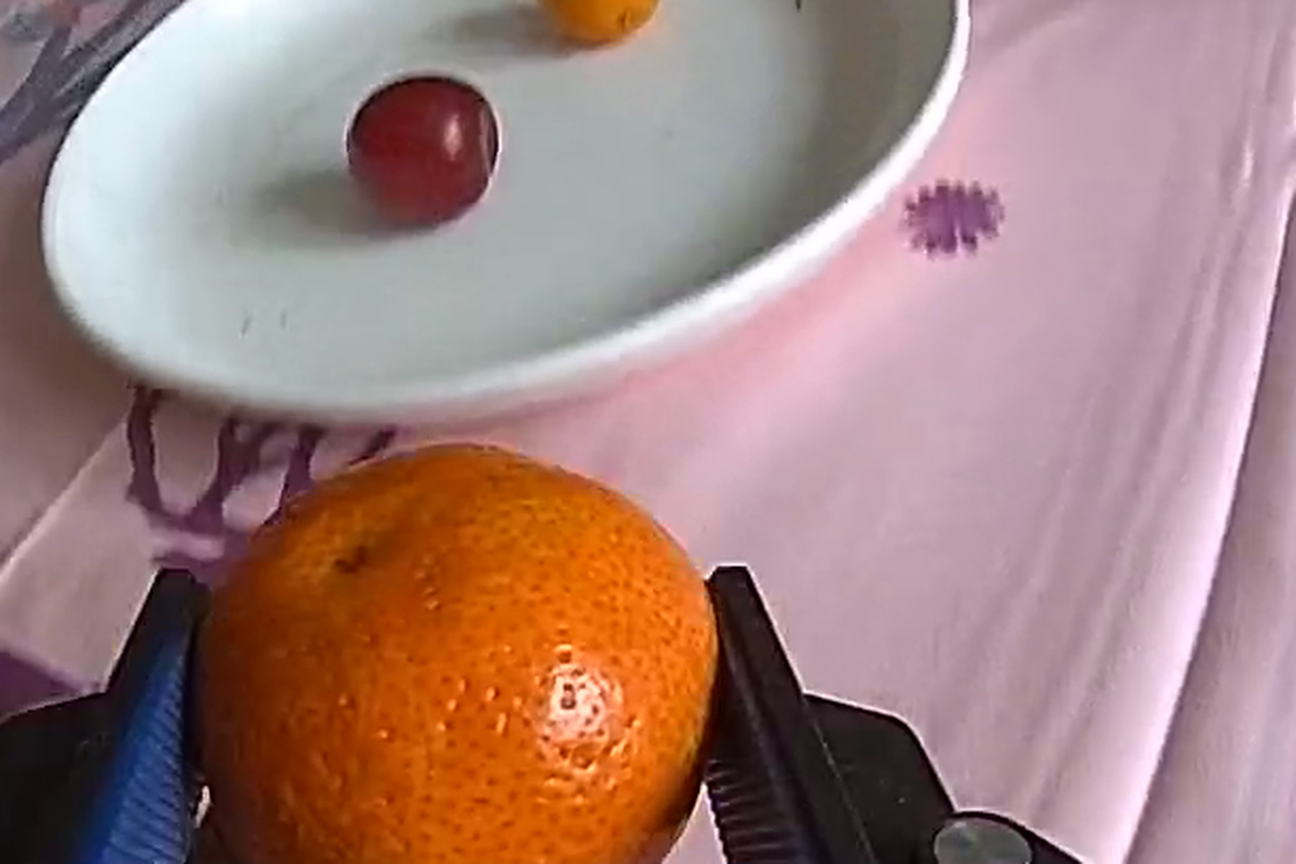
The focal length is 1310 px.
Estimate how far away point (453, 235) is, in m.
0.342
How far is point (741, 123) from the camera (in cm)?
34.0
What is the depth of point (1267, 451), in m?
0.218
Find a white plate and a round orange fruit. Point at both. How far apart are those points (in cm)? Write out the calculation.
White plate: at (679, 174), depth: about 33.2 cm
Round orange fruit: at (455, 660), depth: about 9.3 cm
Gap in the image plane: about 7.9 cm
Depth gap = 33.2 - 9.3 = 23.9 cm
Total distance = sqrt(gap in the image plane^2 + depth gap^2) = sqrt(7.9^2 + 23.9^2) = 25.2 cm
